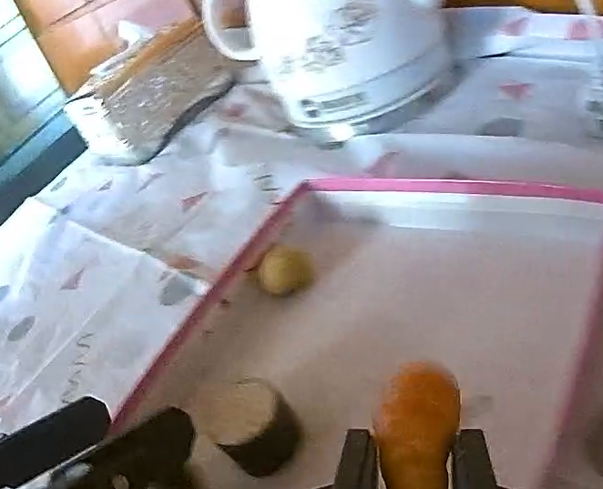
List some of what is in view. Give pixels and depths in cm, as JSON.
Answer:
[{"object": "carrot", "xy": [415, 443], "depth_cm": 10.6}]

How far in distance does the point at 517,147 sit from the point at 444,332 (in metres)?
0.129

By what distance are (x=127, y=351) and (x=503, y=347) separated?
0.770 ft

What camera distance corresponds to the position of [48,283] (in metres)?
0.481

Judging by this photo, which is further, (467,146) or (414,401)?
(467,146)

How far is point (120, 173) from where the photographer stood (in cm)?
61.1

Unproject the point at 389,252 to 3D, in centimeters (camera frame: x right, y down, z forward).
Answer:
(4.7, 0.4, 30.0)

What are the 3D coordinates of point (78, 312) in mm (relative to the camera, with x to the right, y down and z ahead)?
(-176, 49, 413)

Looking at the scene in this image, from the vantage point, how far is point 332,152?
424 millimetres

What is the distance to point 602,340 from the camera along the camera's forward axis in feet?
0.671

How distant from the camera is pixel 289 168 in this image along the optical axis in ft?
1.358

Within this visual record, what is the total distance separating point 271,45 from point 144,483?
0.340 metres

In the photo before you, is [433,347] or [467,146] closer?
[433,347]

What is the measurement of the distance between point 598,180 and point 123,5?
91.9cm

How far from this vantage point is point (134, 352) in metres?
0.340

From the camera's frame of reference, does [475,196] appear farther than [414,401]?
Yes

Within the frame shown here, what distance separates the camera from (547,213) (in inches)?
9.97

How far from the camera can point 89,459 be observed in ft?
0.475
